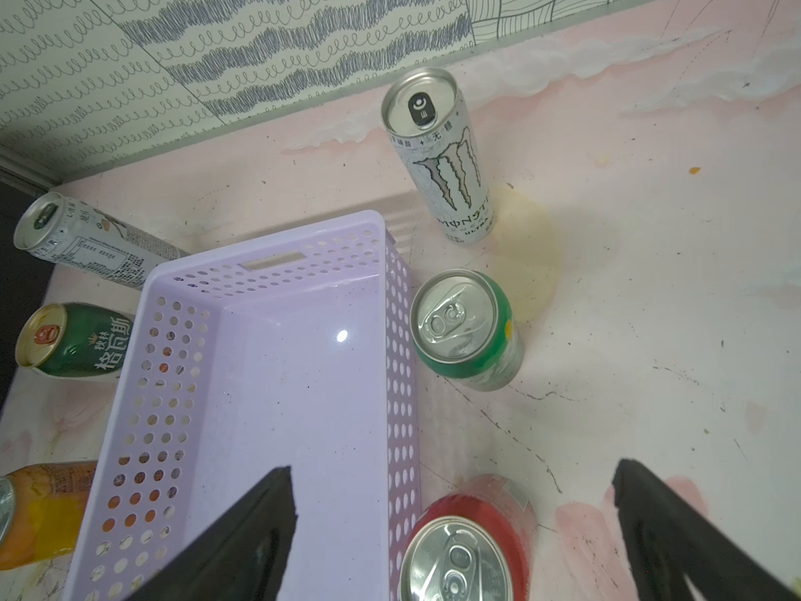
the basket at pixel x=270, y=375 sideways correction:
Left by 19 cm.
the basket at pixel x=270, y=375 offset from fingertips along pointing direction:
22 cm.
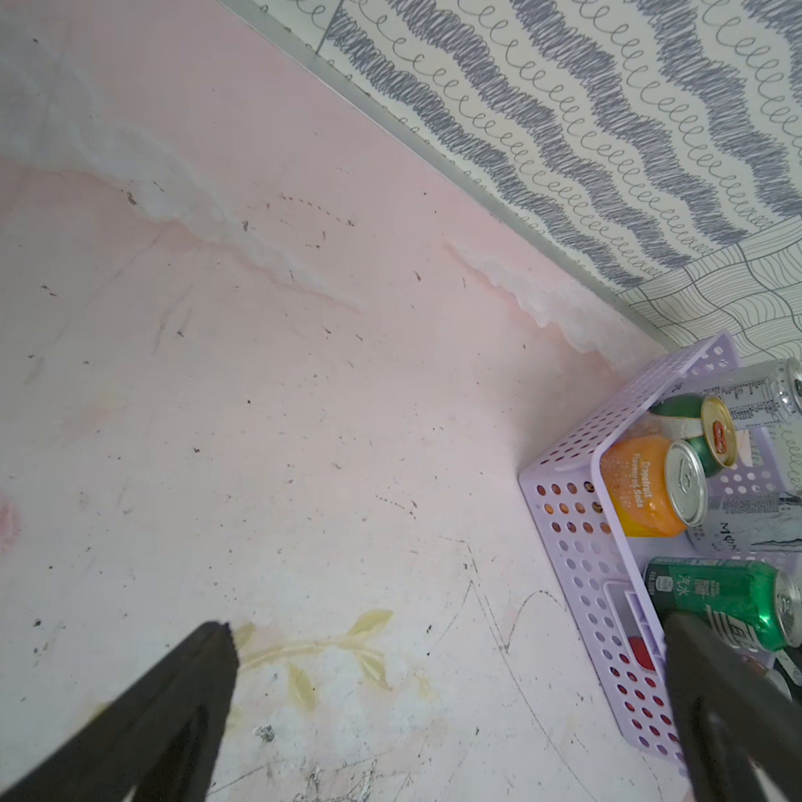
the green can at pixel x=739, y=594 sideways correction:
Right by 23 cm.
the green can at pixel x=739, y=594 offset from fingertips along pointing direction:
18 cm.
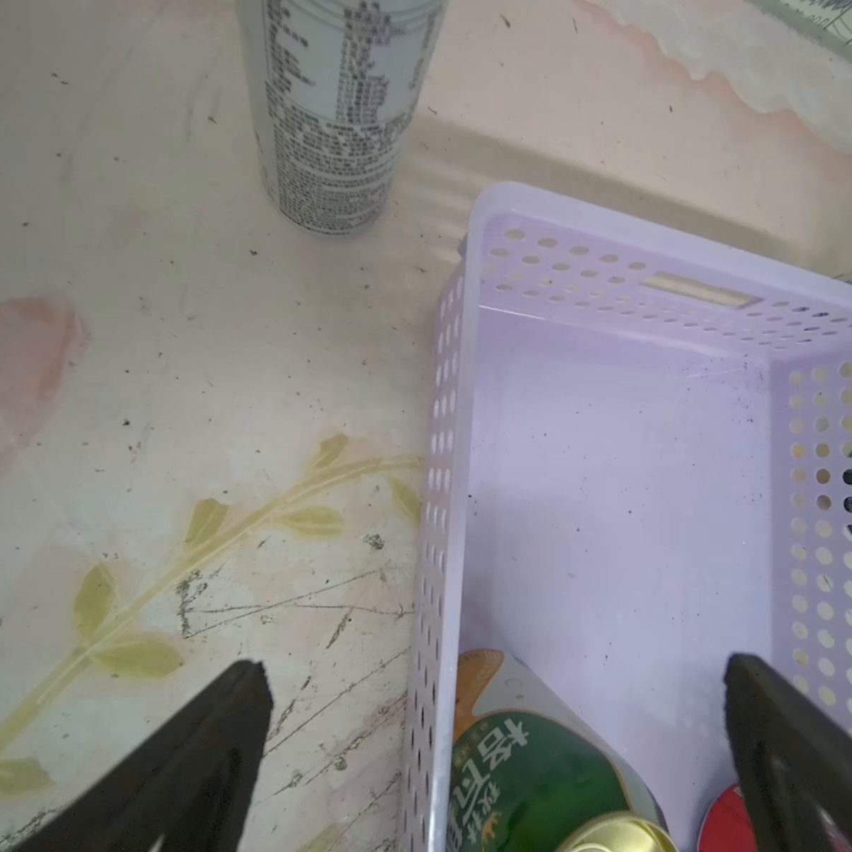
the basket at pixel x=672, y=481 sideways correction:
Right by 11 cm.
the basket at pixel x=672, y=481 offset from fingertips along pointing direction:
18 cm.
